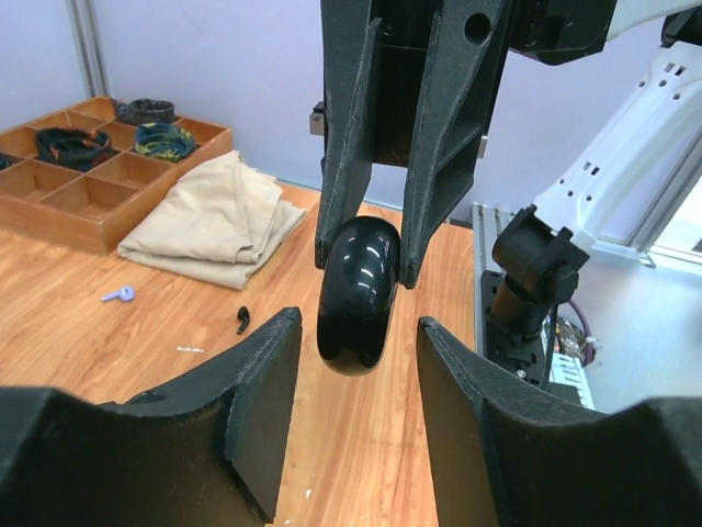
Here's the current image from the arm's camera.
<question>How far must I push the gripper forward so the fingertips line up with the lilac earbud? Round it.</question>
<answer>approximately 19 cm</answer>
<question>I need the distance from the fingertips to the black charging case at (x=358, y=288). Round it.</question>
<answer>approximately 4 cm</answer>
<question>lateral delta fingertips to the lilac earbud
Round it.</question>
<answer>left by 27 cm</answer>
